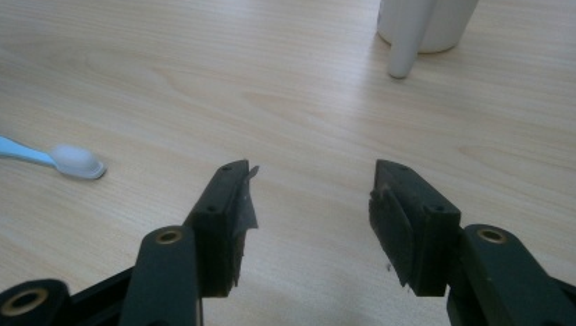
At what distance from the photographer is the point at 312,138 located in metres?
0.197

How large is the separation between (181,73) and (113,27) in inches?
4.54

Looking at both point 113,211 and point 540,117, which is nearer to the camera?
point 113,211

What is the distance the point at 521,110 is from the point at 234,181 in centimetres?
21.5

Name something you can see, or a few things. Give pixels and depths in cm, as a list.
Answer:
- mug (425, 24): 19.3 cm

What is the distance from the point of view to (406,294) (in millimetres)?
138

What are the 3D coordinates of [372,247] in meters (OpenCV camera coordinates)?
(0.042, 0.042, 0.152)

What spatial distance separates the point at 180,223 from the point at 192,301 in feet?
0.394

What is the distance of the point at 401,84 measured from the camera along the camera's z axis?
22.7 centimetres

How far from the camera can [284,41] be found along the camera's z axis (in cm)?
26.8

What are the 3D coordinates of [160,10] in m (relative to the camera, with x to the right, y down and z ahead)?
(-0.132, -0.159, 0.311)

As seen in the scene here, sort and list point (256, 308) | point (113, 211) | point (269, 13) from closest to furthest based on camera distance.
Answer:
point (256, 308), point (113, 211), point (269, 13)

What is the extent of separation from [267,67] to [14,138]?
18.7 centimetres

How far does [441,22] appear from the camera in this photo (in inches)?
8.86

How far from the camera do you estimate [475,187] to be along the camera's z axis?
171mm

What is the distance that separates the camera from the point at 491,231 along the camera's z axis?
6.7 cm

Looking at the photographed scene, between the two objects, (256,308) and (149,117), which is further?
(149,117)

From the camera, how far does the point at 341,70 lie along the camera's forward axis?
24.0cm
